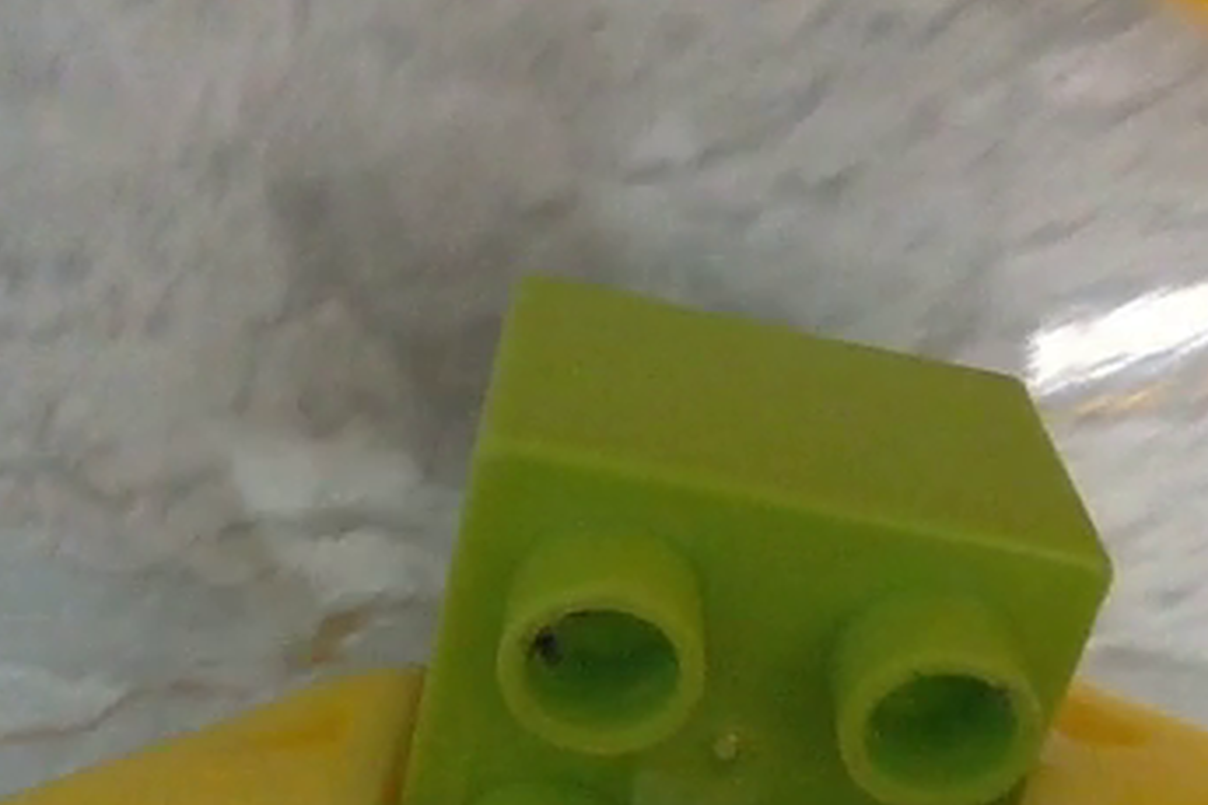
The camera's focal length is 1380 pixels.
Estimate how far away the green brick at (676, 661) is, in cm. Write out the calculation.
Real span ≈ 3.1 cm
Endpoints: (444, 611), (1040, 741)
Span in the image = sqrt((1040 - 444)^2 + (741 - 611)^2) = 610 px
Depth = focal length * real span / span in the image = 1380 * 3.1 / 610 = 7.0 cm
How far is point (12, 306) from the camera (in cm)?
9.2
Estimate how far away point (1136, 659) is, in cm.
10.4
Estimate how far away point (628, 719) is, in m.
0.069
